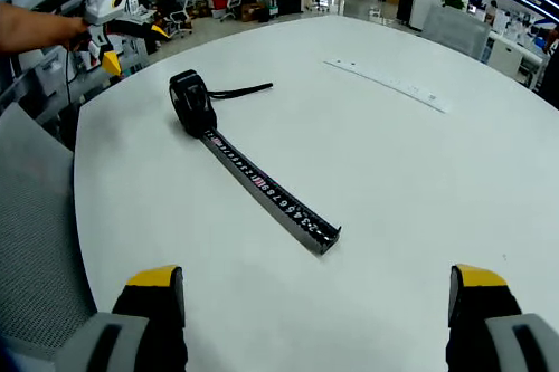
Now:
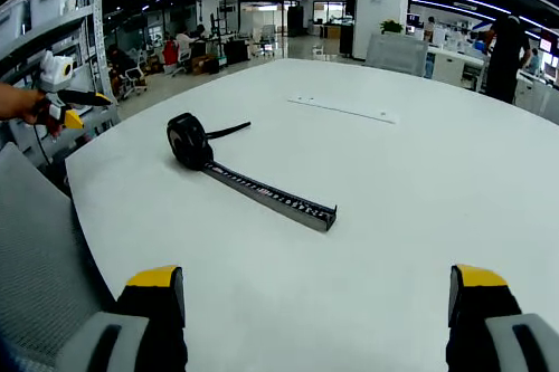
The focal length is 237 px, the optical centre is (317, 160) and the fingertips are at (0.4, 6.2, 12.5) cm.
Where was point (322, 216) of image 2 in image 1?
[321, 233]
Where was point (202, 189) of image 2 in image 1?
[197, 162]
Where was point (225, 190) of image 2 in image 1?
[219, 168]
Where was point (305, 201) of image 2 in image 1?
[305, 208]
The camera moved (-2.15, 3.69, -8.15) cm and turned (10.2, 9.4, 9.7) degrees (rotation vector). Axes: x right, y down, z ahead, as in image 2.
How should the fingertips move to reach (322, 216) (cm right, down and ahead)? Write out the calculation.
Same point in image 1: (321, 233)
Lens distortion: small
With the camera's turn undone = (321, 233) rotated by (-10.2, -9.4, -9.7) degrees = (298, 285)
Parallax in y = 285 - 216 = 69 px
Pixels from centre = 285 - 160 = 125 px
Depth = (focal length * move down - pixels from centre * move ahead) / parallax = (237 * 3.69 - 125 * (-8.15)) / 69 = (874.53 - (-1018.75)) / 69 = 1893.28 / 69 = 27.4 cm
Right of the camera = (x - centre x) * depth / focal length = (322 - 317) * 27.4 / 237 = 0.6 cm
Down from the camera = (y - centre y) * depth / focal length = (216 - 160) * 27.4 / 237 = 6.5 cm
From the fingertips = (right, down, depth) - fingertips = (0.6, 6.5, 27.4) - (0.4, 6.2, 12.5) = (0.2, 0.3, 14.9) cm
Between the fingers? no
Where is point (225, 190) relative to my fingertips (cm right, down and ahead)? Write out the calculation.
Same point in image 1: (219, 168)
Lens distortion: small
With the camera's turn undone = (219, 168) rotated by (-10.2, -9.4, -9.7) degrees = (173, 236)
Parallax in x = 173 - 225 = -52 px
Pixels from centre = 173 - 317 = -144 px
Depth = (focal length * move right - pixels from centre * move ahead) / parallax = (237 * (-2.15) - (-144) * (-8.15)) / (-52) = (-509.55 - 1173.6) / (-52) = -1683.15 / (-52) = 32.4 cm
Right of the camera ≈ -13.4 cm
Down from the camera ≈ 4.4 cm
From the fingertips = (right, down, depth) - fingertips = (-13.4, 4.4, 32.4) - (0.4, 6.2, 12.5) = (-13.8, -1.8, 19.9) cm
Between the fingers? no
